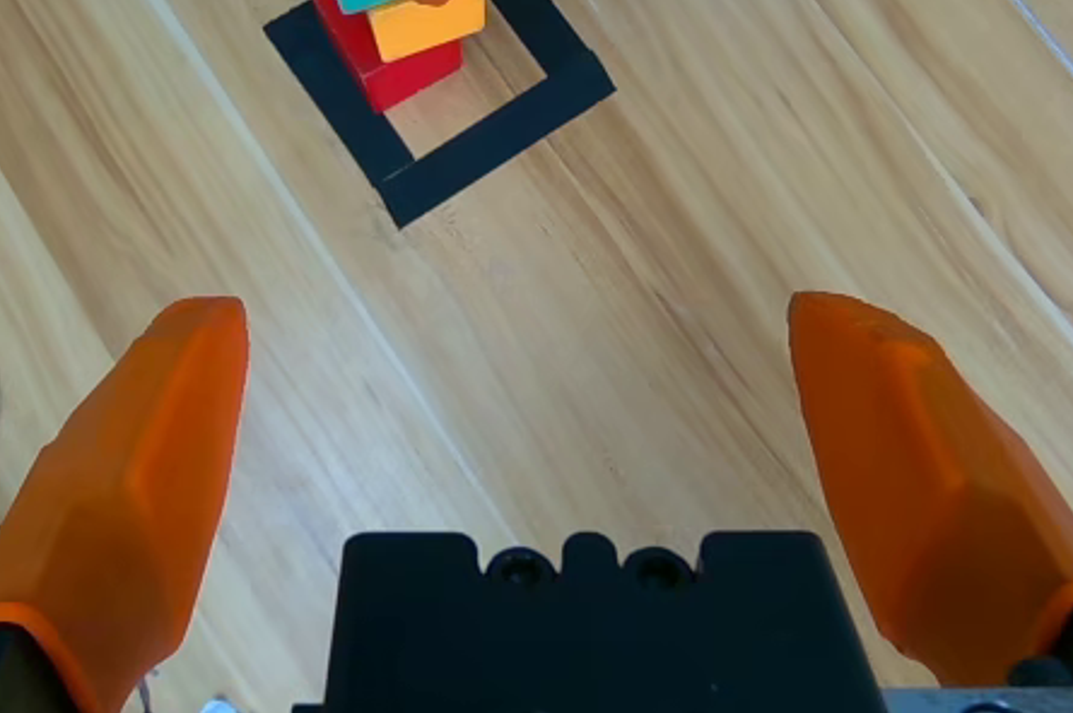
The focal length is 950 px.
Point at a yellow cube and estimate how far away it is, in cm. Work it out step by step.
Pixel: (403, 25)
Endpoints: (374, 37), (485, 4)
Size in pixels = sqrt((485 - 374)**2 + (37 - 4)**2) = 116 px
Actual size ~ 3.8 cm
Depth = focal length * actual size / size in pixels = 950 * 3.8 / 116 = 31.1 cm
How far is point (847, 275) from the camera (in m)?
0.360
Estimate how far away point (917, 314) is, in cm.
35.7
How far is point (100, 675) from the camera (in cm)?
9.2
